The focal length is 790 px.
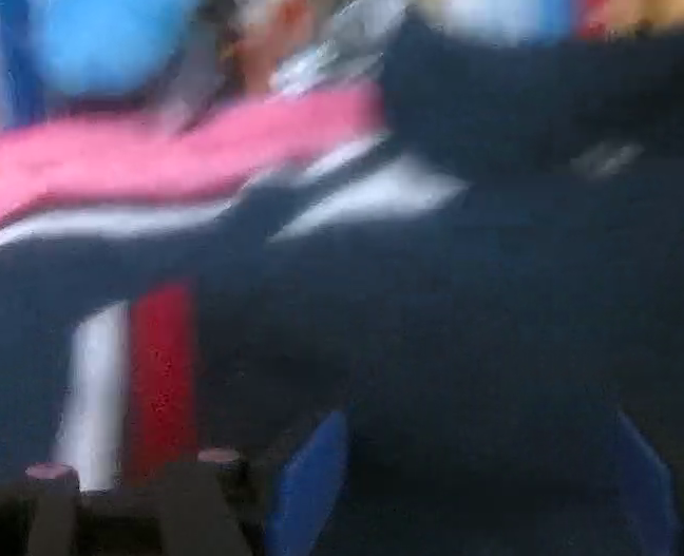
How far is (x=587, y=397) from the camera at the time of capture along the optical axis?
19.5 centimetres

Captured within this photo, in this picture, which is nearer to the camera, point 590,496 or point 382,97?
point 590,496

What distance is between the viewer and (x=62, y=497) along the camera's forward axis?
0.296ft

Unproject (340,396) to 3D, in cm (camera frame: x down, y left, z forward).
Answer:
(3.0, 0.1, 20.2)

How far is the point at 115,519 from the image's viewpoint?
89 mm

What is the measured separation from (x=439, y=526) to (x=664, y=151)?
0.660 ft

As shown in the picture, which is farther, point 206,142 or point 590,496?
point 206,142

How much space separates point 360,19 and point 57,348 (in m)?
0.238

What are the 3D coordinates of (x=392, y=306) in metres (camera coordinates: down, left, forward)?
(0.008, -0.014, 0.226)

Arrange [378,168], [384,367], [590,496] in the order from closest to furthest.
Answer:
1. [590,496]
2. [384,367]
3. [378,168]

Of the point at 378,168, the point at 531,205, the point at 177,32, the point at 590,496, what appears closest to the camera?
the point at 590,496

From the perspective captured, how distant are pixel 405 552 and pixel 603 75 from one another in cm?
24.6

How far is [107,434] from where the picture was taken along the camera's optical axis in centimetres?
19.6

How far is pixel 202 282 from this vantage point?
244mm

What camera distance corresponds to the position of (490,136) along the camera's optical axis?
12.05 inches

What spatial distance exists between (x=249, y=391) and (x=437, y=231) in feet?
0.276

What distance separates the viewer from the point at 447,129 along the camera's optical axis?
0.990 feet

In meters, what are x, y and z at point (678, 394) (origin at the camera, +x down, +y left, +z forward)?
(0.032, -0.088, 0.194)

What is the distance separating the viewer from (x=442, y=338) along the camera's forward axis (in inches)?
8.47

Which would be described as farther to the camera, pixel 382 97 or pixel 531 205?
pixel 382 97

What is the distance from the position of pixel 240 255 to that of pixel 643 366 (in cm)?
12.8

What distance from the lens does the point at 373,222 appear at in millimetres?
260

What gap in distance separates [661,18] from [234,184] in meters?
0.236
